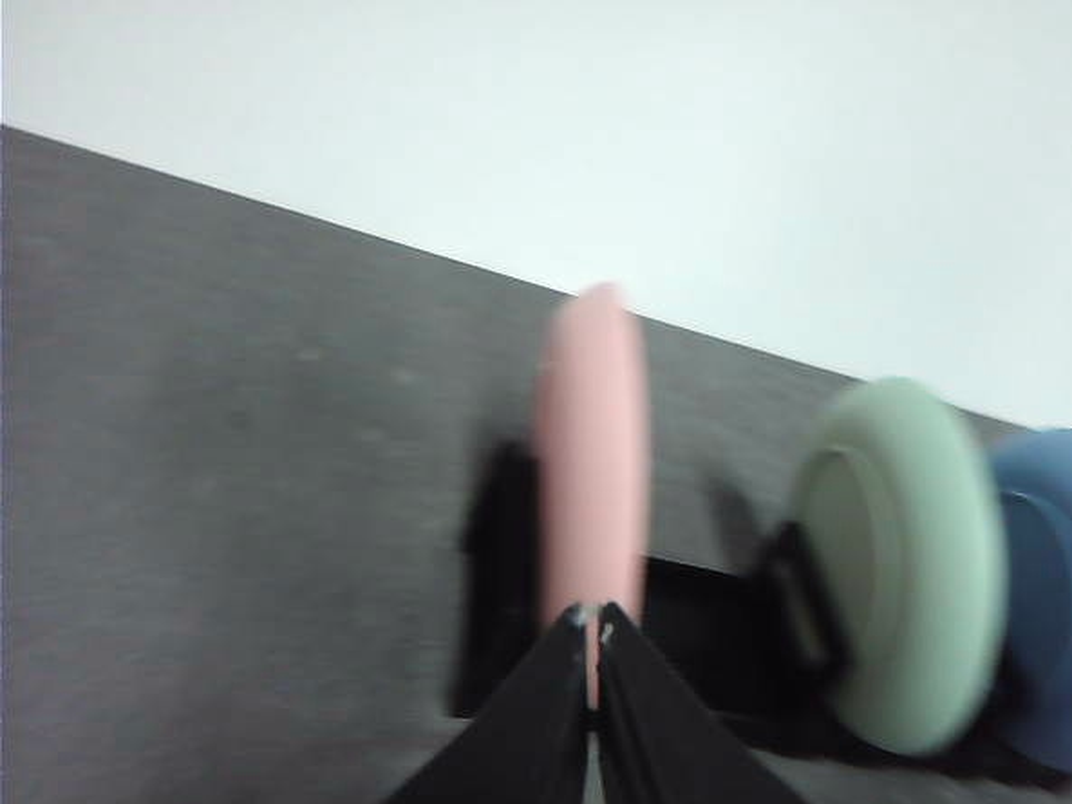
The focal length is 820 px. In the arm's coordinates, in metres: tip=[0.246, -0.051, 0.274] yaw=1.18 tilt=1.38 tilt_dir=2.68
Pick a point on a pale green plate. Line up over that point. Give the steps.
Pale green plate: at (893, 497)
Spot straight below the gripper: below the picture
Offset right in the picture ≈ 0.180 m
Offset up in the picture ≈ 0.221 m
Picture right, in the arm's axes = (cos(yaw), sin(yaw)) = (cos(1.18), sin(1.18)) = (0.381, 0.925)
Picture up, in the arm's axes = (-sin(yaw), cos(yaw)) = (-0.925, 0.381)
Move = offset right · picture right + offset up · picture up = 0.180 · (0.381, 0.925) + 0.221 · (-0.925, 0.381) = (-0.136, 0.251) m
Target = tip + move = (0.246, -0.051) + (-0.136, 0.251) = (0.110, 0.200) m
Distance to move = √((-0.136)² + 0.251²) = 0.285 m
Lined up already (within 0.02 m)? 0.285 ≥ 0.02, so no
